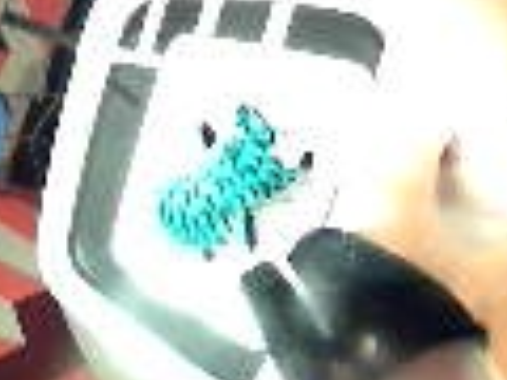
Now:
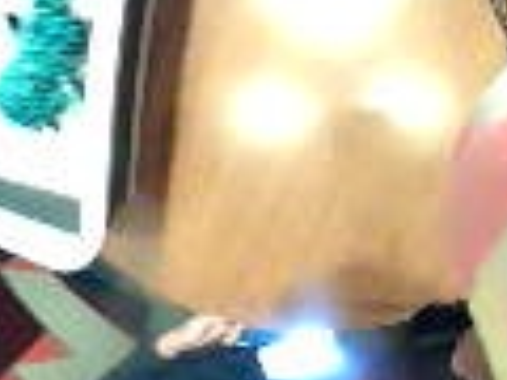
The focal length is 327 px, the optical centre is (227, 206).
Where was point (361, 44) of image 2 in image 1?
out of view
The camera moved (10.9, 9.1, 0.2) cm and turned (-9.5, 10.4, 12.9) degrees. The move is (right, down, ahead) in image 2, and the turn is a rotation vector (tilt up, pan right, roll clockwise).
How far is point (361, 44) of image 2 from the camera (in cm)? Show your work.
In image 1: out of view, so can't triangulate
Depth by eye ≈ 26.5 cm
